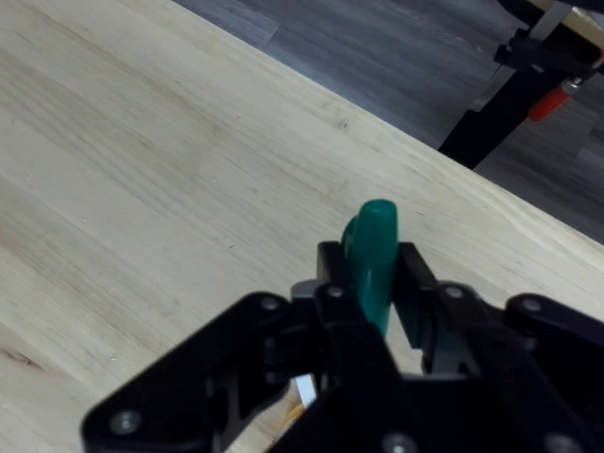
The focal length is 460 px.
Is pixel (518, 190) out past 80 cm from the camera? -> Yes
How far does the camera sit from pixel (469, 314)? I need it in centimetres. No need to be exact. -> Looks like 12 cm.
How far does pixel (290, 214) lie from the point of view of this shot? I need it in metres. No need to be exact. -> It's 0.34 m away.
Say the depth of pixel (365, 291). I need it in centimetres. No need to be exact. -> 16 cm or so.
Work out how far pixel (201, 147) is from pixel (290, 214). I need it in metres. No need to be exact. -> roughly 0.09 m
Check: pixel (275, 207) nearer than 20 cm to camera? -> No
